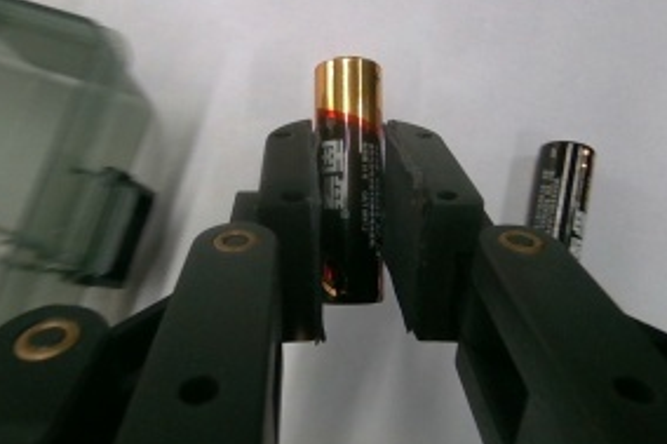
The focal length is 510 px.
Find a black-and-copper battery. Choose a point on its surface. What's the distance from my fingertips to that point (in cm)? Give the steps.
Where the fingertips would meet: pixel (341, 189), depth ≈ 10.8 cm
Black-and-copper battery: pixel (348, 76), depth ≈ 9.6 cm
Forward = object depth - fingertip depth = 9.6 - 10.8 = -1.2 cm
Right of the fingertips ≈ 0.1 cm
Down from the fingertips ≈ -2.1 cm
Straight-line distance = sqrt(forward^2 + right^2 + down^2) = sqrt((-1.2)^2 + 0.1^2 + (-2.1)^2) = 2.4 cm
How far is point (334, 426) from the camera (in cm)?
13.2
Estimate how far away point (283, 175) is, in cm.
9.0
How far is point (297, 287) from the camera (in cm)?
8.6
